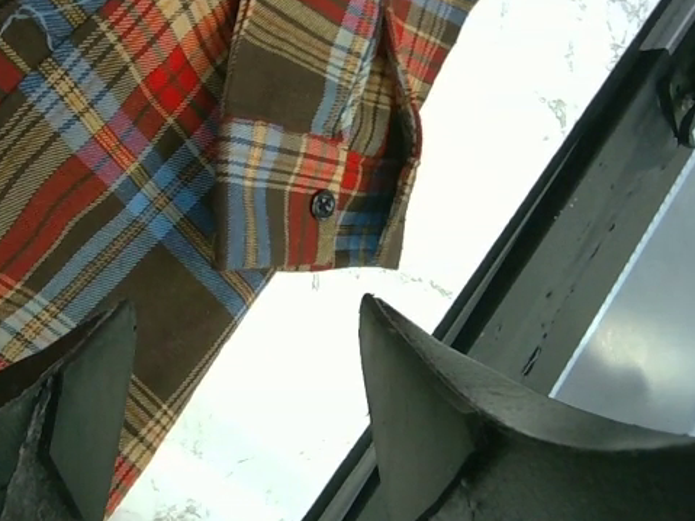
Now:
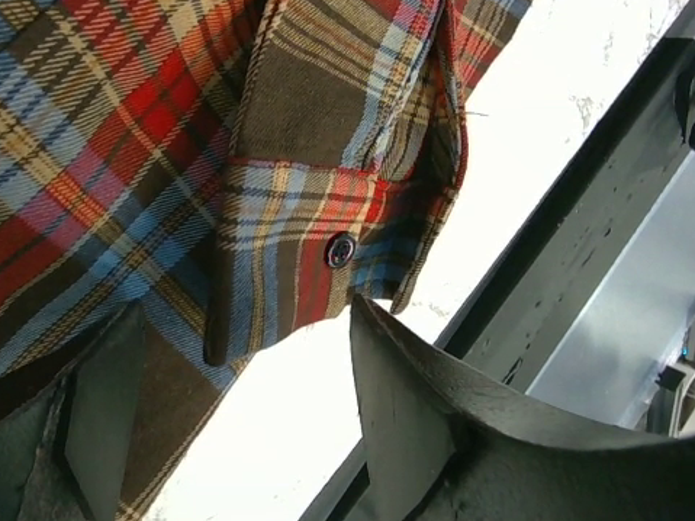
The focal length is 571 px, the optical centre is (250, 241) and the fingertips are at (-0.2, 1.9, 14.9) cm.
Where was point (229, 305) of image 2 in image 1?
[226, 223]
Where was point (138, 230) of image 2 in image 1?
[161, 179]
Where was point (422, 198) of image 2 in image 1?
[395, 173]
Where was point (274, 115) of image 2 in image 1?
[251, 88]
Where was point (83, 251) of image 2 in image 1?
[121, 189]
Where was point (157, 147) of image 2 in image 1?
[170, 116]
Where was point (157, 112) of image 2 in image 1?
[168, 91]
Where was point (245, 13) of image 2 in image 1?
[227, 23]
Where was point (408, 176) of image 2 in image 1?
[380, 154]
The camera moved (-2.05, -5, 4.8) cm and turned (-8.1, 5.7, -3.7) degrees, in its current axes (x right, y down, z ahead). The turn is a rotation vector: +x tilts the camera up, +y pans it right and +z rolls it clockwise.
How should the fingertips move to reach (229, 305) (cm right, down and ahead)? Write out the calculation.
Same point in image 1: (226, 223)
Lens distortion: small
Without the rotation = (226, 223) rotated by (8.1, -5.7, 3.7) degrees = (172, 137)
Disparity in y = 137 − 305 = -168 px
Pixels from centre = 137 − 241 = -104 px
Depth = (focal length × move down − pixels from centre × move ahead) / disparity = (571 × (-5) − (-104) × 4.8) / (-168) = (-2855 − (-499.2)) / (-168) = -2355.8 / (-168) = 14.0 cm
Right of the camera = (x − centre x) × depth / focal length = (229 − 250) × 14.0 / 571 = -0.5 cm
Down from the camera = (y − centre y) × depth / focal length = (305 − 241) × 14.0 / 571 = 1.6 cm
From the fingertips = (right, down, depth) − fingertips = (-0.5, 1.6, 14.0) − (-0.2, 1.9, 14.9) = (-0.3, -0.3, -0.9) cm
Between the fingers? yes
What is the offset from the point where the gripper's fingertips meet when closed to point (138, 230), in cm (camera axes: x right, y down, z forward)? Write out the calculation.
Same point in image 1: (161, 179)
Lens distortion: small
Without the rotation = (161, 179) rotated by (8.1, -5.7, 3.7) degrees = (106, 85)
Disparity in y = 85 − 230 = -145 px
Pixels from centre = 85 − 241 = -156 px
Depth = (focal length × move down − pixels from centre × move ahead) / disparity = (571 × (-5) − (-156) × 4.8) / (-145) = (-2855 − (-748.8)) / (-145) = -2106.2 / (-145) = 14.5 cm
Right of the camera = (x − centre x) × depth / focal length = (138 − 250) × 14.5 / 571 = -2.8 cm
Down from the camera = (y − centre y) × depth / focal length = (230 − 241) × 14.5 / 571 = -0.3 cm
From the fingertips = (right, down, depth) − fingertips = (-2.8, -0.3, 14.5) − (-0.2, 1.9, 14.9) = (-2.6, -2.2, -0.4) cm
Between the fingers? maybe
